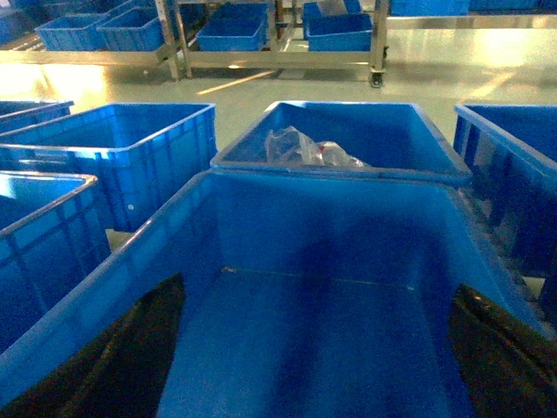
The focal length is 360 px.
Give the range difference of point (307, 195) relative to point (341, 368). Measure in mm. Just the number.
85
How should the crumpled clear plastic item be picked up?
Pinch it gently from above, since it looks thin and flexible and could slip or crumple.
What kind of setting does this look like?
It looks like a storage or sorting area with many open containers and metal racks.
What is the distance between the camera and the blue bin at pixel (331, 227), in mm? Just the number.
484
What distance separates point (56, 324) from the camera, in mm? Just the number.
237
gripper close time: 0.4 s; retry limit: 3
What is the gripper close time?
The gripper close time is 0.4 s.
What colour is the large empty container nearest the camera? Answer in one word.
Blue
